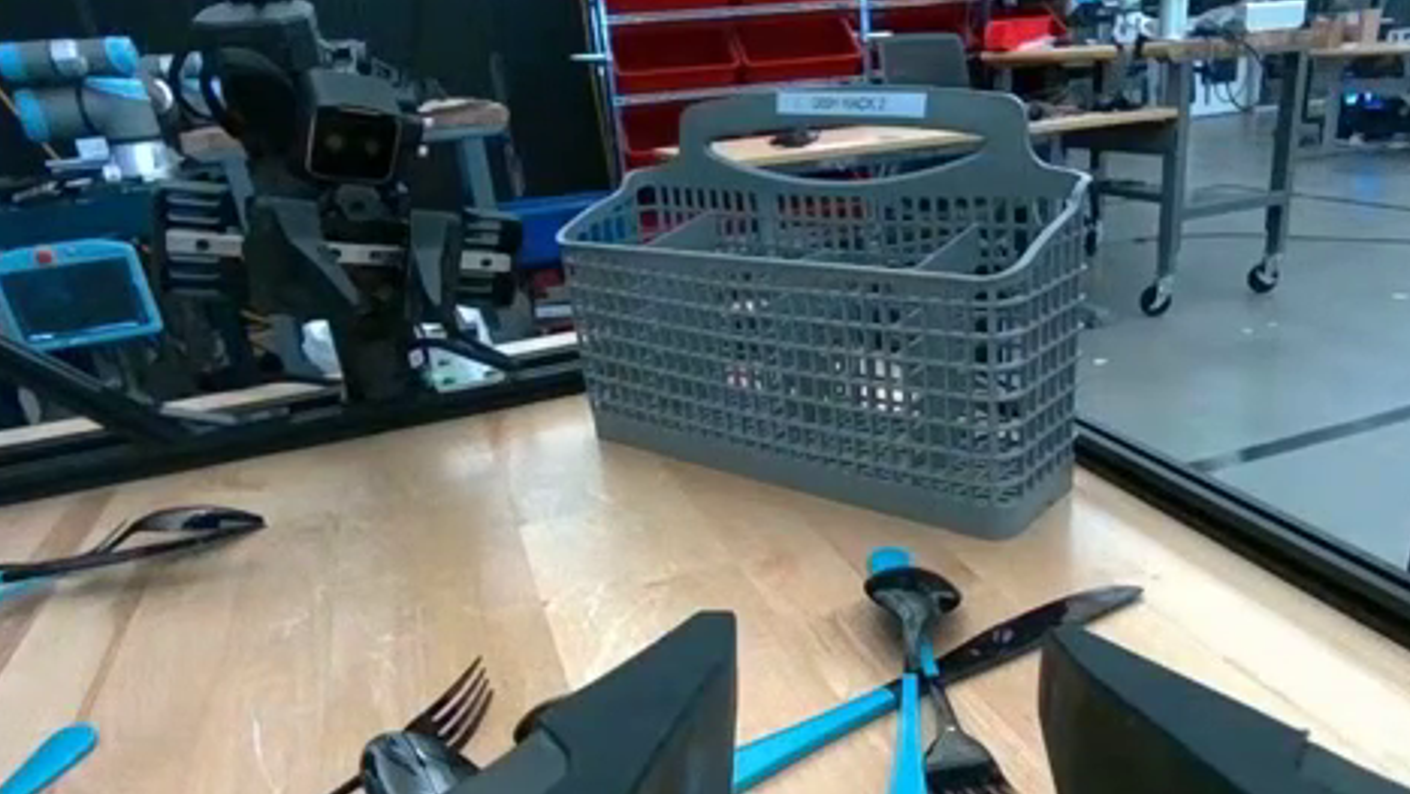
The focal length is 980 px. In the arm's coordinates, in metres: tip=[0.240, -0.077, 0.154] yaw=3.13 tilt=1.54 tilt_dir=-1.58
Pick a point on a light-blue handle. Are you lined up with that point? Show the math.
Light-blue handle: at (64, 747)
Spot straight below the gripper: below the picture
Offset right in the picture ≈ -0.321 m
Offset up in the picture ≈ 0.216 m
Picture right, in the arm's axes = (cos(yaw), sin(yaw)) = (cos(3.13), sin(3.13)) = (-1.000, 0.012)
Picture up, in the arm's axes = (-sin(yaw), cos(yaw)) = (-0.012, -1.000)
Move = offset right × picture right + offset up × picture up = -0.321 × (-1.000, 0.012) + 0.216 × (-0.012, -1.000) = (0.318, -0.220) m
Target = tip + move = (0.240, -0.077) + (0.318, -0.220) = (0.558, -0.297) m
Length of the move = √(0.318² + (-0.220)²) = 0.387 m
Lined up (within 0.02 m)? 0.387 ≥ 0.02, so no
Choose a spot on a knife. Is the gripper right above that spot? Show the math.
Knife: at (771, 750)
Spot straight below the gripper: below the picture
Offset right in the picture ≈ -0.040 m
Offset up in the picture ≈ 0.190 m
Picture right, in the arm's axes = (cos(yaw), sin(yaw)) = (cos(3.13), sin(3.13)) = (-1.000, 0.012)
Picture up, in the arm's axes = (-sin(yaw), cos(yaw)) = (-0.012, -1.000)
Move = offset right × picture right + offset up × picture up = -0.040 × (-1.000, 0.012) + 0.190 × (-0.012, -1.000) = (0.038, -0.190) m
Target = tip + move = (0.240, -0.077) + (0.038, -0.190) = (0.278, -0.267) m
Length of the move = √(0.038² + (-0.190)²) = 0.194 m
Lined up (within 0.02 m)? 0.194 ≥ 0.02, so no
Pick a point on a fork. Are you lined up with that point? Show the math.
Fork: at (469, 704)
Spot straight below the gripper: below the picture
Offset right in the picture ≈ -0.162 m
Offset up in the picture ≈ 0.227 m
Picture right, in the arm's axes = (cos(yaw), sin(yaw)) = (cos(3.13), sin(3.13)) = (-1.000, 0.012)
Picture up, in the arm's axes = (-sin(yaw), cos(yaw)) = (-0.012, -1.000)
Move = offset right × picture right + offset up × picture up = -0.162 × (-1.000, 0.012) + 0.227 × (-0.012, -1.000) = (0.159, -0.229) m
Target = tip + move = (0.240, -0.077) + (0.159, -0.229) = (0.399, -0.306) m
Length of the move = √(0.159² + (-0.229)²) = 0.279 m
Lined up (within 0.02 m)? 0.279 ≥ 0.02, so no
